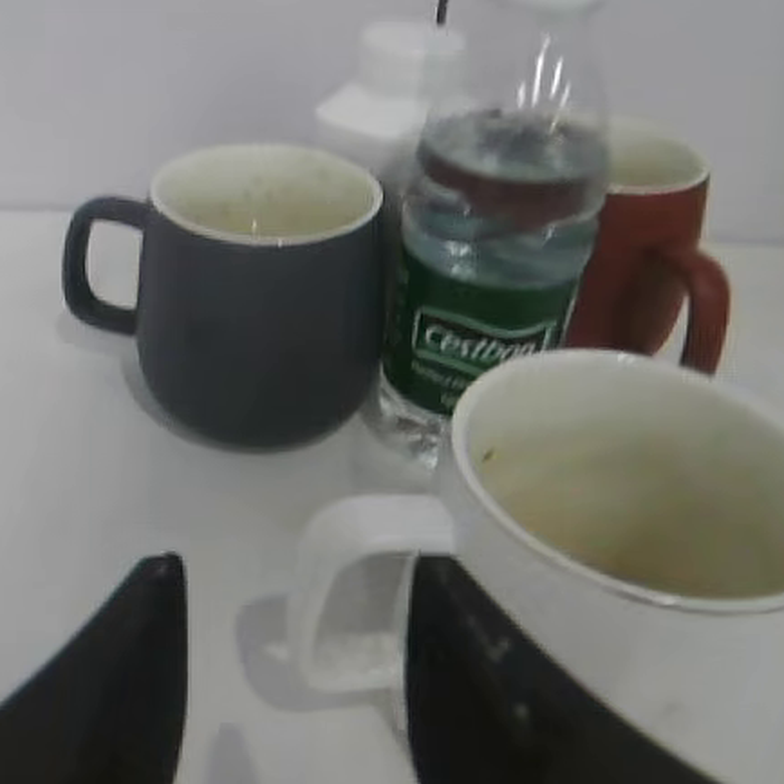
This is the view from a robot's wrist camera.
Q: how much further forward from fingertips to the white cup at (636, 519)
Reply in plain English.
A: The gripper's remaining advance to be level with the white cup at (636, 519) is 10.6 centimeters.
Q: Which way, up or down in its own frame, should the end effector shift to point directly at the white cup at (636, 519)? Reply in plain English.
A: For pointing at the white cup at (636, 519), the required vertical shift in the gripper's frame is down.
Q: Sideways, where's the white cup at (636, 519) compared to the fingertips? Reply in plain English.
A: The lateral shift required before the jaws line up with the white cup at (636, 519) is 9.2 centimeters to the right.
